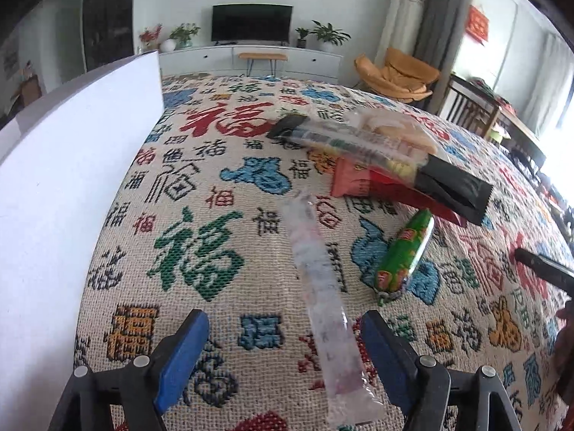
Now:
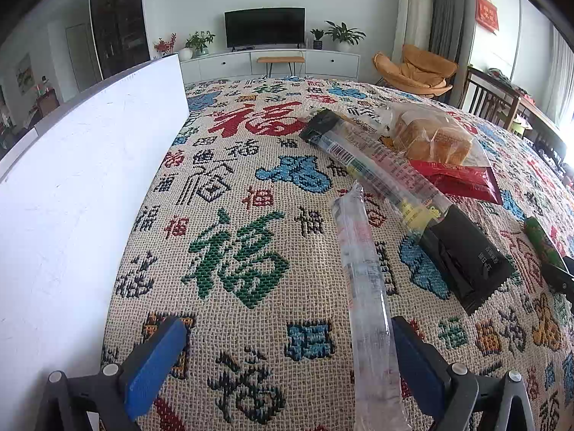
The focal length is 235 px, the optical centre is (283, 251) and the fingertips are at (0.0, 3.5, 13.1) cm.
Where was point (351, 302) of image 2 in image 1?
[309, 298]
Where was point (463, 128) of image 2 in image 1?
[430, 135]
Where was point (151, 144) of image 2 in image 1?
[124, 142]
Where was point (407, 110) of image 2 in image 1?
[374, 115]
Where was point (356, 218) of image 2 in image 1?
[308, 220]
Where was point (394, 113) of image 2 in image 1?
[361, 119]
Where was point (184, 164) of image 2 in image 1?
[154, 162]
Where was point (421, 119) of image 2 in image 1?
[386, 125]
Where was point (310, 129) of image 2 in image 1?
[278, 131]
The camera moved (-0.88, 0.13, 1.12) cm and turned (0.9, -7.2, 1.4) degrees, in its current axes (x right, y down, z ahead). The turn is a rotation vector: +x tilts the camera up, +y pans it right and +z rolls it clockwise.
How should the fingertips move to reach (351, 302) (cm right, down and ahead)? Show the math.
Same point in image 1: (309, 298)
Lens distortion: too large to triangulate
Estimated depth ≈ 11.5 cm
Right of the camera ≈ 3.5 cm
Down from the camera ≈ 2.6 cm
From the fingertips = (right, down, depth) - fingertips = (3.5, 2.6, 11.5) - (0.0, 3.5, 13.1) = (3.5, -0.9, -1.6) cm
Would the fingertips close on that exact spot? maybe
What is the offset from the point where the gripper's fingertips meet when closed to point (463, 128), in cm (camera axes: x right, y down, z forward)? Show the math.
Same point in image 1: (430, 135)
Lens distortion: too large to triangulate
Estimated depth ≈ 17.0 cm
Right of the camera ≈ 19.3 cm
Down from the camera ≈ -13.2 cm
From the fingertips = (right, down, depth) - fingertips = (19.3, -13.2, 17.0) - (0.0, 3.5, 13.1) = (19.3, -16.7, 3.9) cm
Would the fingertips close on that exact spot? no
